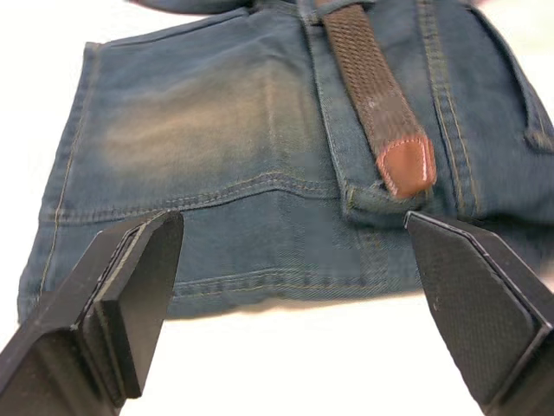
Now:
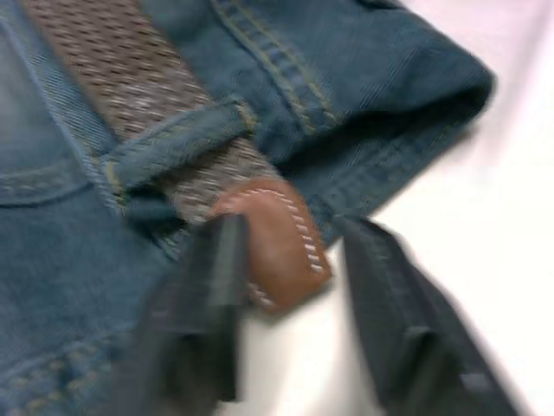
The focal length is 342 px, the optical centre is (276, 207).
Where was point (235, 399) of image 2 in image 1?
on the gripper
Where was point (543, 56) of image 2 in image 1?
out of view
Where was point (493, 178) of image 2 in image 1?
out of view
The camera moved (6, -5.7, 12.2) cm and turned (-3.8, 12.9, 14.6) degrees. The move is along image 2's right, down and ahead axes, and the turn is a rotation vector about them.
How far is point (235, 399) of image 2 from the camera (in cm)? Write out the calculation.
In image 1: it moves with the camera, so can't triangulate
Depth ≈ 6.8 cm
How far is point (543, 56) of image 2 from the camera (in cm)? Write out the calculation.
In image 1: out of view, so can't triangulate
Depth ≈ 16.8 cm
